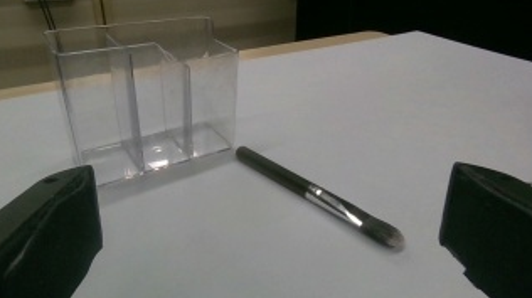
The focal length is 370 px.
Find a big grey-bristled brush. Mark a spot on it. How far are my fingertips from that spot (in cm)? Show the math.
Where the fingertips would meet: pixel (265, 179), depth ≈ 11.4 cm
Big grey-bristled brush: pixel (376, 228), depth ≈ 23.1 cm
Forward = object depth − fingertip depth = 23.1 − 11.4 = 11.7 cm
Right of the fingertips ≈ 8.0 cm
Down from the fingertips ≈ 3.9 cm
Total distance = √(forward² + right² + down²) = √(11.7² + 8.0² + 3.9²) = 14.7 cm
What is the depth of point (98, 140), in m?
0.251
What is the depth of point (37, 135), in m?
0.332
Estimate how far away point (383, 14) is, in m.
1.379
